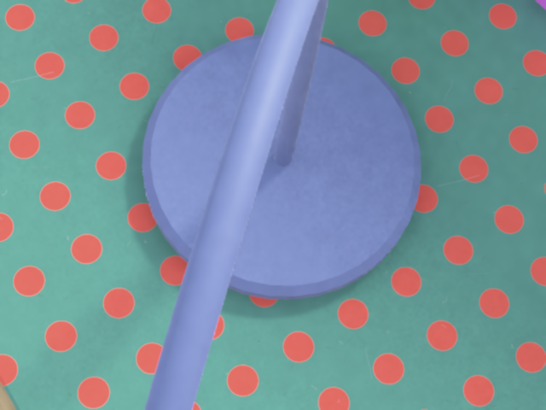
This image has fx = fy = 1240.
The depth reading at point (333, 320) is 72.3 centimeters.
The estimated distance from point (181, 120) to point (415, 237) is 15.6 centimeters.
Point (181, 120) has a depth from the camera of 73.6 centimeters.
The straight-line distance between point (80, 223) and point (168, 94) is 9.3 centimeters.
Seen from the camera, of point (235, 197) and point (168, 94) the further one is point (168, 94).
